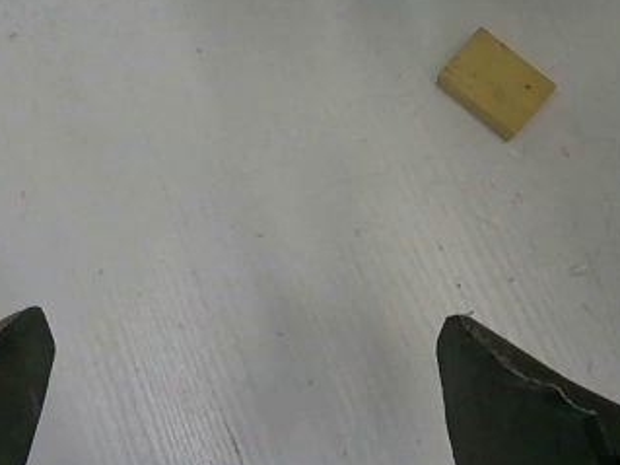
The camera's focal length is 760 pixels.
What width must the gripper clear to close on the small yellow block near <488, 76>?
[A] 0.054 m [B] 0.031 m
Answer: [B] 0.031 m
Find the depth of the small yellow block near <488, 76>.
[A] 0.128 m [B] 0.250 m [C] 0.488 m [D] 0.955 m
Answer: [B] 0.250 m
